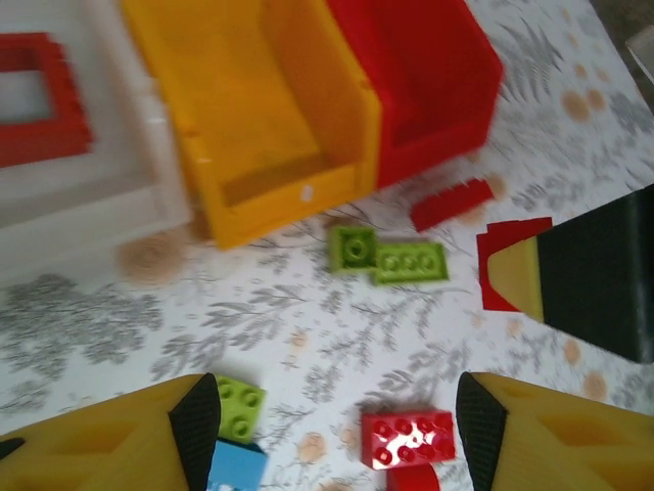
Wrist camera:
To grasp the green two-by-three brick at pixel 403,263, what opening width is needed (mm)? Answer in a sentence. The green two-by-three brick at pixel 403,263 has a width of 30 mm.
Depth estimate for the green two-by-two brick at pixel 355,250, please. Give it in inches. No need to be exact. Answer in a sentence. The green two-by-two brick at pixel 355,250 has a depth from the camera of 11 in.
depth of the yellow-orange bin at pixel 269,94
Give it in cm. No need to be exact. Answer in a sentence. Relative to the camera, the yellow-orange bin at pixel 269,94 sits at a depth of 31 cm.
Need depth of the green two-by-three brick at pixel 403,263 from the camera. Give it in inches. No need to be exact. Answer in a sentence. Looking through the camera, the green two-by-three brick at pixel 403,263 is about 12 in away.
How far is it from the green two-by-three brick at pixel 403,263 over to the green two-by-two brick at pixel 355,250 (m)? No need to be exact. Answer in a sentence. The distance from the green two-by-three brick at pixel 403,263 to the green two-by-two brick at pixel 355,250 is 0.04 m.
